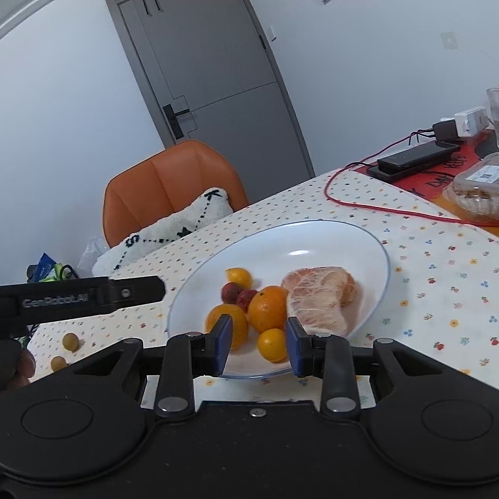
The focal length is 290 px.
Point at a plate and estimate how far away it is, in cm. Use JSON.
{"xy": [273, 251], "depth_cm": 33.4}
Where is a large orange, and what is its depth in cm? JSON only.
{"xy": [267, 307], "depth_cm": 22.7}
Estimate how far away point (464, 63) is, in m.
0.51
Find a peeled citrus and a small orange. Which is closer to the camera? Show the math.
Peeled citrus: at (237, 274), depth ≈ 30.6 cm
Small orange: at (271, 342), depth ≈ 20.8 cm
Comparison: 20.8 < 30.6
Closer: small orange
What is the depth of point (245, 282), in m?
0.31
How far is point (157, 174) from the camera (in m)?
0.93
